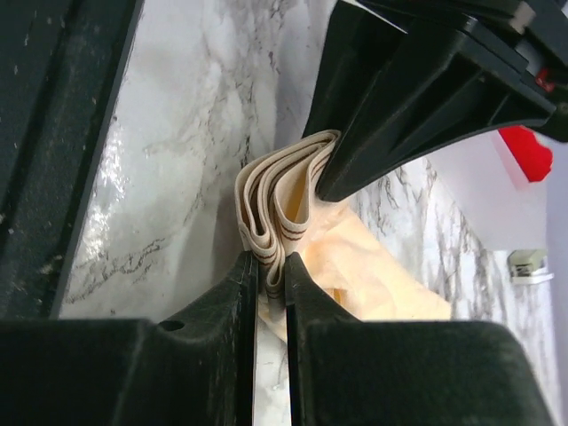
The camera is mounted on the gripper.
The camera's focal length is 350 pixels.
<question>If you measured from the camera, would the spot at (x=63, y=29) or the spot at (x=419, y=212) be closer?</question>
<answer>The closer one is the spot at (x=63, y=29).</answer>
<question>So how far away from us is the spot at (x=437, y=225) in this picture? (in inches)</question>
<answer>Depth: 13.0 in.</answer>
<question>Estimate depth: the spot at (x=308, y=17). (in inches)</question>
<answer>I'd estimate 9.4 in.</answer>
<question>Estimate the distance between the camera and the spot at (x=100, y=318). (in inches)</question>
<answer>5.1 in from the camera.</answer>
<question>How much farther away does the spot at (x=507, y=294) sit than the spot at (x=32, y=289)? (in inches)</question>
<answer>Roughly 12.5 in.</answer>
